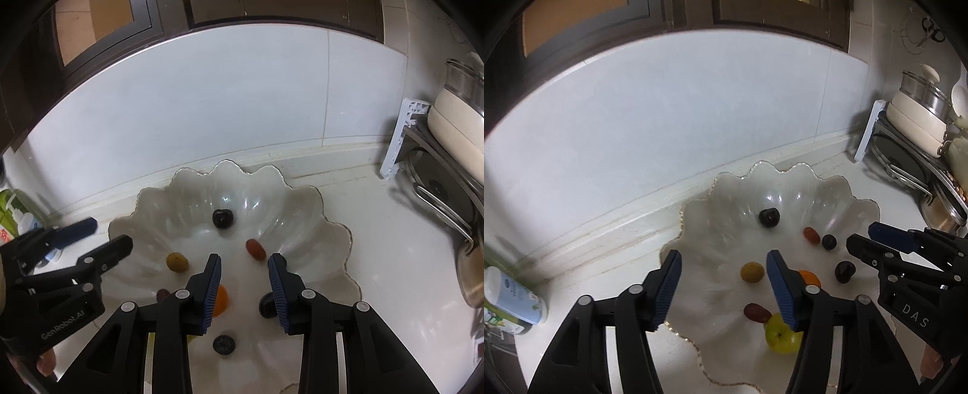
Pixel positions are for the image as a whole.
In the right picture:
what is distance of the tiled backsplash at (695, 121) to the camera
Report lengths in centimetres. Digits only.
19.9

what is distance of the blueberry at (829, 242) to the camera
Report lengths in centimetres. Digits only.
22.3

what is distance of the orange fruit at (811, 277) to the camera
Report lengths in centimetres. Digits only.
17.3

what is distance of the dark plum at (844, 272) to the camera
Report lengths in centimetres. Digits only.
18.4

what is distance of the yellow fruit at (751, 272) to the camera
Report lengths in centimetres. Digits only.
20.5

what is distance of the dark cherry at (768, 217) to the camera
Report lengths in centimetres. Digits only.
24.6

